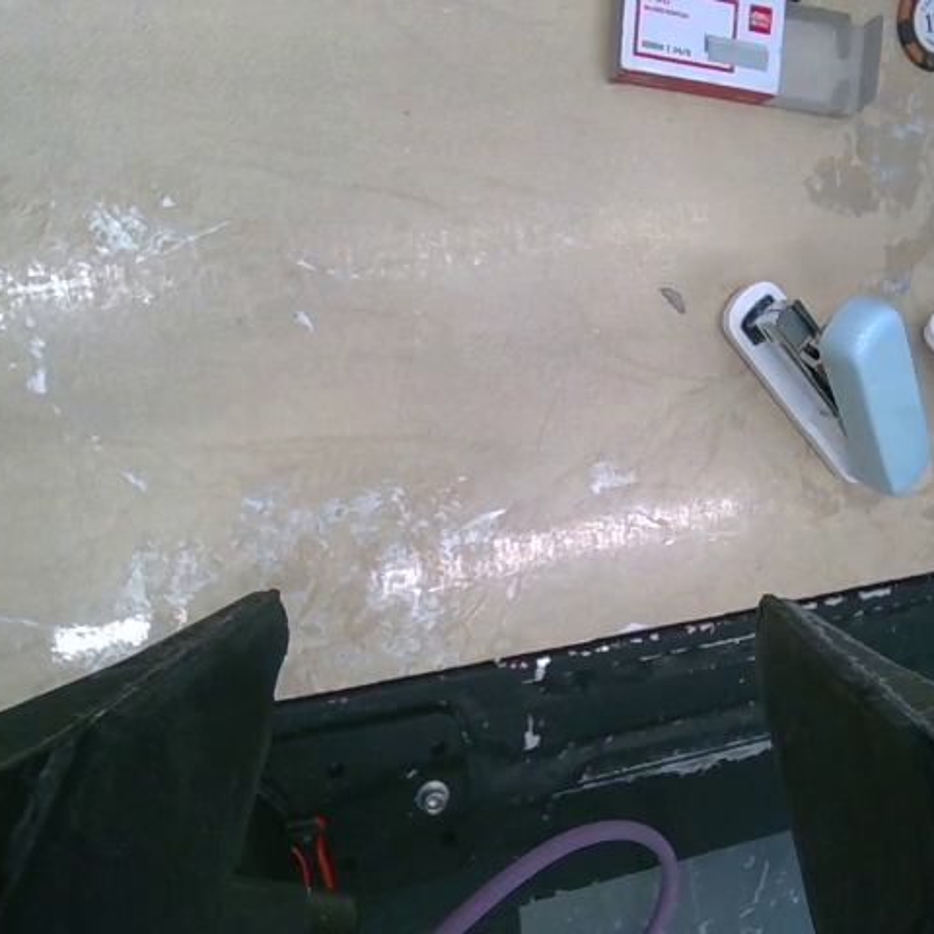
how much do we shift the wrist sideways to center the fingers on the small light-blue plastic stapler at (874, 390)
Right: 12.1 centimeters.
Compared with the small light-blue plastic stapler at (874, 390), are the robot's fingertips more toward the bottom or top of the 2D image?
Bottom.
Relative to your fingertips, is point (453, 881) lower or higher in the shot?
Lower.
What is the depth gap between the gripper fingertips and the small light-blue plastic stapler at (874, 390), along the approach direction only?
14.5 centimeters.
